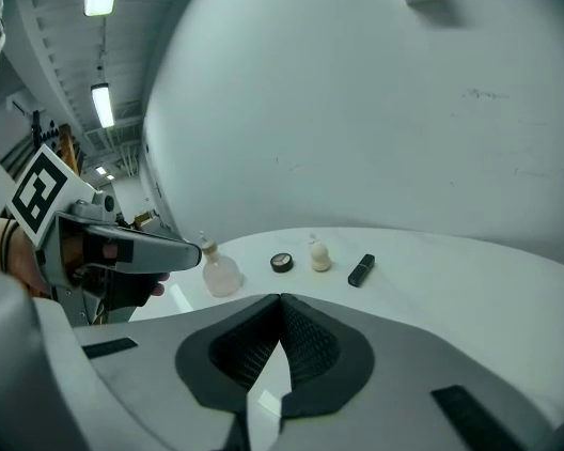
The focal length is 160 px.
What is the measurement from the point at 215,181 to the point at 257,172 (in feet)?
1.377

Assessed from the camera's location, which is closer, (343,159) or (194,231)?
(343,159)

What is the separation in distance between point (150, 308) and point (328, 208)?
0.561 metres

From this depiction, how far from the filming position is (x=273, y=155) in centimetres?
54.5

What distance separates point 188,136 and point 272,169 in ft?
2.714

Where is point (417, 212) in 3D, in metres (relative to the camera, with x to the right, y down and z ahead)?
(0.325, -0.029, 0.325)

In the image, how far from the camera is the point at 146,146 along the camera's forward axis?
6.976 ft

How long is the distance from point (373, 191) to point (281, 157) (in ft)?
1.038

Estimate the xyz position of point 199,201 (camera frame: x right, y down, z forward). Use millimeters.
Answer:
(-689, -196, 1252)

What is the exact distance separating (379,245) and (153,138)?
104.21 inches

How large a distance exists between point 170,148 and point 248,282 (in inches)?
64.34

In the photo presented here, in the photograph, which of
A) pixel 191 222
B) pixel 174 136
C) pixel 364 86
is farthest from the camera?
pixel 191 222

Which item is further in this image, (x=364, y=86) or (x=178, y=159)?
(x=178, y=159)

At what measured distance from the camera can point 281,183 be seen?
579 millimetres

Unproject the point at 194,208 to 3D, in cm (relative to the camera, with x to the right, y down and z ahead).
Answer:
(-81.4, -15.0, 140.2)

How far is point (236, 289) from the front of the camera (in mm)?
333

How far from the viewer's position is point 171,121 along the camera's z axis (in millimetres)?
1062

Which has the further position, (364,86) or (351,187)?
(351,187)

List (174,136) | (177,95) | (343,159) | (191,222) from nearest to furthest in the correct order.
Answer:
1. (343,159)
2. (177,95)
3. (174,136)
4. (191,222)

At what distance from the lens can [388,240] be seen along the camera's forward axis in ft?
1.189

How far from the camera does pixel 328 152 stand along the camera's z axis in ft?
1.361

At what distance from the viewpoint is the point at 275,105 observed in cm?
44.7

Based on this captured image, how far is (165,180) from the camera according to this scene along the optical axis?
1866mm
